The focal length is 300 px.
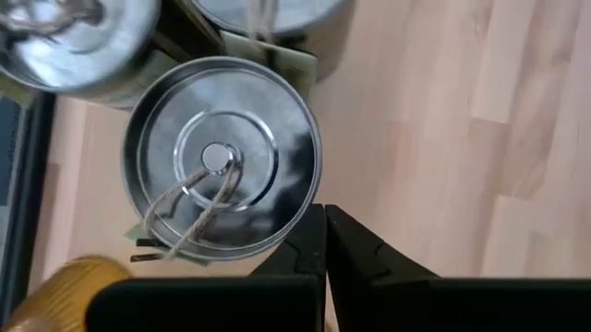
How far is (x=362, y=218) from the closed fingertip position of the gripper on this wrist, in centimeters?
24.7

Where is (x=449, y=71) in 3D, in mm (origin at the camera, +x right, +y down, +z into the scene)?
(171, -110, 335)

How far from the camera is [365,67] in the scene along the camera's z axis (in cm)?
33.9

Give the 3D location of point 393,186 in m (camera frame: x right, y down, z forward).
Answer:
(0.110, 0.021, 0.342)

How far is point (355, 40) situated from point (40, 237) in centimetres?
44.7

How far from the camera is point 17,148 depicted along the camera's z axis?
13.55 inches

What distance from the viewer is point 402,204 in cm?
34.2

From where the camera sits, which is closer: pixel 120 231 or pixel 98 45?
pixel 98 45

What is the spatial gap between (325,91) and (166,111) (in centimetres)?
23.5

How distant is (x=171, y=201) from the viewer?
132 mm

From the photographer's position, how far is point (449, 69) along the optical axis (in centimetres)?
33.5

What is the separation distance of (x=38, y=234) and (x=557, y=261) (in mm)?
615

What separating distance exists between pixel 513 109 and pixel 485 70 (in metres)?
0.054

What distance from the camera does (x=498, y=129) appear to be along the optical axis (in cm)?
33.4

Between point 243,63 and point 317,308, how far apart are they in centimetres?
11.1

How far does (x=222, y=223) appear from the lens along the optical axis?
132 mm

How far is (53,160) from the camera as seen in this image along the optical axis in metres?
0.360

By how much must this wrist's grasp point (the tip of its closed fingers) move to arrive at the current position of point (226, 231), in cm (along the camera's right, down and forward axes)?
(-4.2, 0.9, 2.2)

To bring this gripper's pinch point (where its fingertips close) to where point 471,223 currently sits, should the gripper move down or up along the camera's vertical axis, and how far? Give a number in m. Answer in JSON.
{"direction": "down", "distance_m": 0.044}

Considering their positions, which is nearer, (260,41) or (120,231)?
(260,41)

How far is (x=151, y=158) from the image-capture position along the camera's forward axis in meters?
0.134

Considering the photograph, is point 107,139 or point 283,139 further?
point 107,139

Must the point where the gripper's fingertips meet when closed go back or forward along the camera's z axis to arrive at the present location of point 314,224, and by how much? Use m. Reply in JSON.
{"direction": "back", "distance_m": 0.024}

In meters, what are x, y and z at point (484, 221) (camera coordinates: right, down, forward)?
(0.213, 0.061, 0.338)

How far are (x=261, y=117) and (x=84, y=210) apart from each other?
34.3 centimetres
